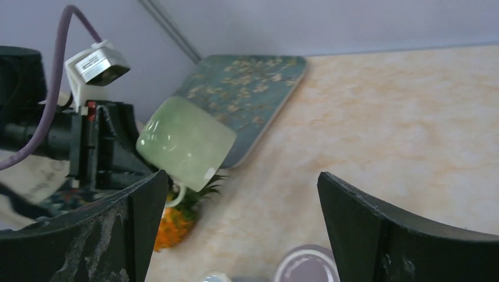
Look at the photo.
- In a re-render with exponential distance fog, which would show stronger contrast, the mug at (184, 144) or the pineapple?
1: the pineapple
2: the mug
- 2
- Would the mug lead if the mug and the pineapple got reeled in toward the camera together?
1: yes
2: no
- 1
